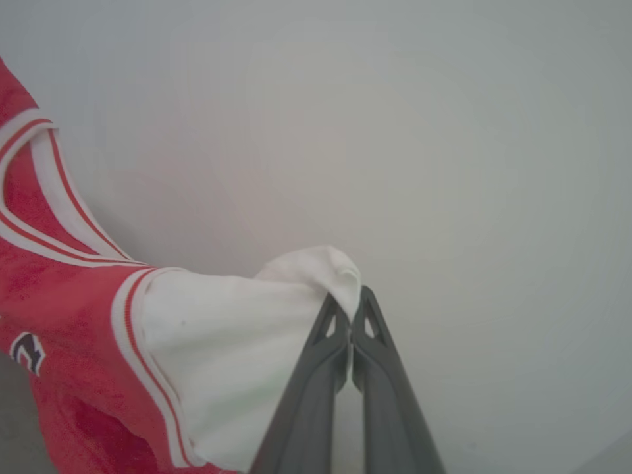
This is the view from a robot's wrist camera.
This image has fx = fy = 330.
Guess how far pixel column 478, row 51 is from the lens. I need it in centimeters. Around 24.4 cm.
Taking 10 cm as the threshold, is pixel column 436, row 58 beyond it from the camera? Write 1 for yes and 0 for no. 1
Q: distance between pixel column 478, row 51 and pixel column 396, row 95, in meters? 0.070 m
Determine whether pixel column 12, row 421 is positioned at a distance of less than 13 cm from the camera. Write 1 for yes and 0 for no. 0
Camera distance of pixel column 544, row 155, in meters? 0.248 m from the camera.
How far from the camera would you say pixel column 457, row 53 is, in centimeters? Somewhere near 24.7 cm.
